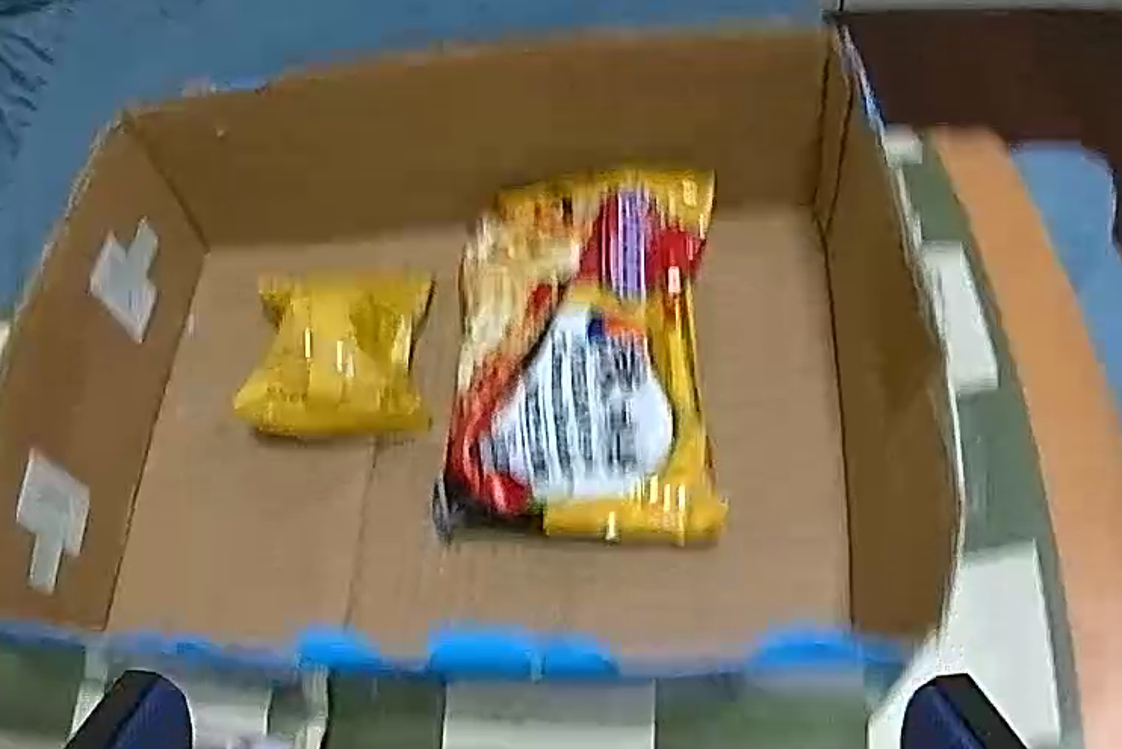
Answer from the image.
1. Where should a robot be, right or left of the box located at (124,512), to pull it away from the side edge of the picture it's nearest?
Right.
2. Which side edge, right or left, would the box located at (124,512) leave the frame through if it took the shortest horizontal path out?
Left.
